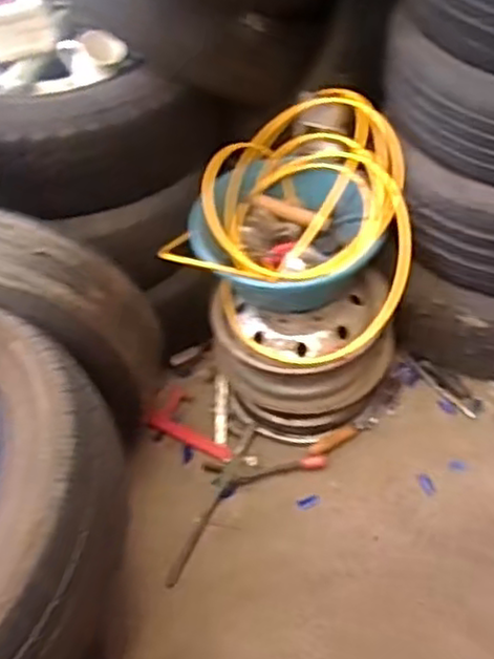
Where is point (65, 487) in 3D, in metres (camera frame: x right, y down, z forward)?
(-0.209, 0.181, 0.872)

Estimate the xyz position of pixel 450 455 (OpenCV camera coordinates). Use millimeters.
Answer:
(451, 279, 1601)

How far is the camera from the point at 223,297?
1.590 m

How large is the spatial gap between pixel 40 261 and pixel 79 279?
0.076m

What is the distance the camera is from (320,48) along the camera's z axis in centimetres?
162.5

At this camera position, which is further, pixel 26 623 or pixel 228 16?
pixel 228 16

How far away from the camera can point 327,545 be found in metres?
1.538

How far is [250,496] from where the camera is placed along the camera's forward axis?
1615 millimetres

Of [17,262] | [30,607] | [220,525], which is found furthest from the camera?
[220,525]

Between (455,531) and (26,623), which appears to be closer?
(26,623)

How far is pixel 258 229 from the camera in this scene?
5.327 feet

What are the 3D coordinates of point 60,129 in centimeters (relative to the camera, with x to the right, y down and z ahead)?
(-35.2, -37.8, 137.5)

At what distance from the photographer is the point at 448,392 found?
1.700 meters

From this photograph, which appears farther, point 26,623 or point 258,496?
point 258,496

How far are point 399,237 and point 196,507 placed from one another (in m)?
0.725

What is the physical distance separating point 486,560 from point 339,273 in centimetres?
64.7

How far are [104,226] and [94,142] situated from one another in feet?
0.613

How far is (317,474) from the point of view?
64.34 inches

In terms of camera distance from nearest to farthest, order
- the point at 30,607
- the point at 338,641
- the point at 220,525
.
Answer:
the point at 30,607, the point at 338,641, the point at 220,525

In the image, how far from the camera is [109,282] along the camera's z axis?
4.512ft

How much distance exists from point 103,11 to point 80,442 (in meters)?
1.031

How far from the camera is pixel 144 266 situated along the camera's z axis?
62.22 inches

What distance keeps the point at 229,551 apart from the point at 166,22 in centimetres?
110.4
